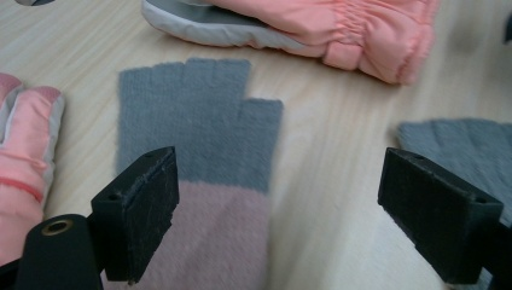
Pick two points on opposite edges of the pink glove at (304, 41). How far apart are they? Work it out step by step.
Real size ~ 16.0 cm
Edge pixels: (193, 41), (431, 41)
Size in the image = 431 - 193 = 238 px
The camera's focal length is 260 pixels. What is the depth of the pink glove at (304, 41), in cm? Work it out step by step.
Distance = focal length * real size / size in the image = 260 * 16.0 / 238 = 17.5 cm
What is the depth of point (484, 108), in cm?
18.5
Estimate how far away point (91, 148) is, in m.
0.169
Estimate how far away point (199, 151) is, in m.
0.154
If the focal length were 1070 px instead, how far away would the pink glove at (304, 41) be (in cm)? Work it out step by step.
Distance = focal length * real size / size in the image = 1070 * 16.0 / 238 = 71.9 cm
